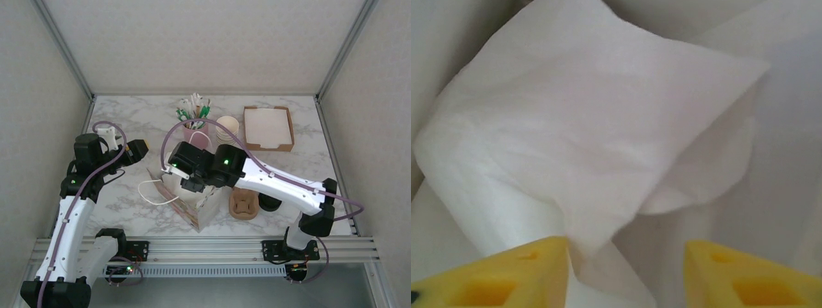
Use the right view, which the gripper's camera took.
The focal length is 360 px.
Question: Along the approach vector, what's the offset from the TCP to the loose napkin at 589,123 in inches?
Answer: around 1.7 inches

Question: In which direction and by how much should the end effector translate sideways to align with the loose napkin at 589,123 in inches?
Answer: left by 0.5 inches

